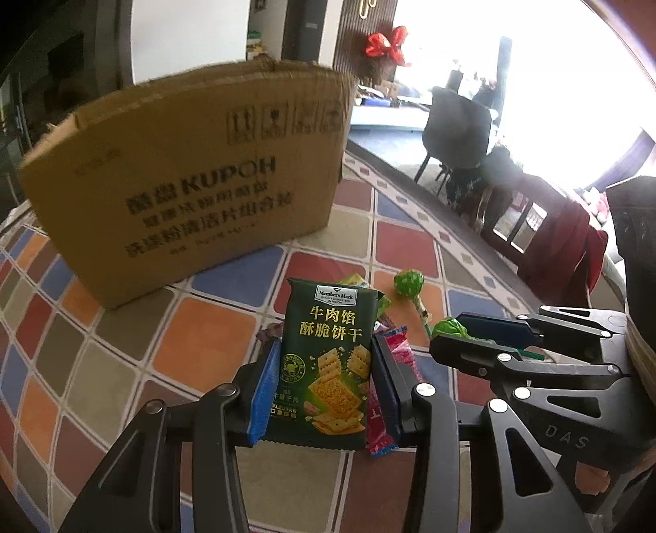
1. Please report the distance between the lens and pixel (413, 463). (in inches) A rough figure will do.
5 inches.
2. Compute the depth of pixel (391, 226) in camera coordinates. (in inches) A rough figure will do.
11 inches.
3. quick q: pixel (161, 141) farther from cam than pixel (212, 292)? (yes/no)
No.
